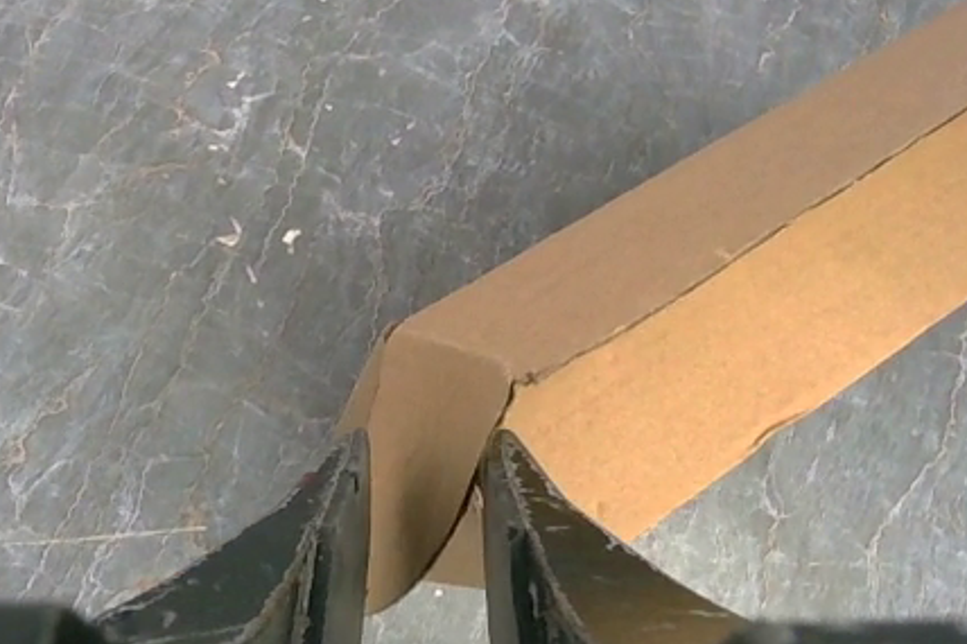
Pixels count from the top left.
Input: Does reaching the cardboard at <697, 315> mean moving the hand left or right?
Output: I'd say right.
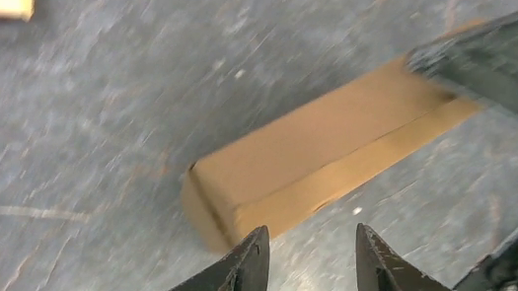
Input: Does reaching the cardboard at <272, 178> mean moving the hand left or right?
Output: I'd say left.
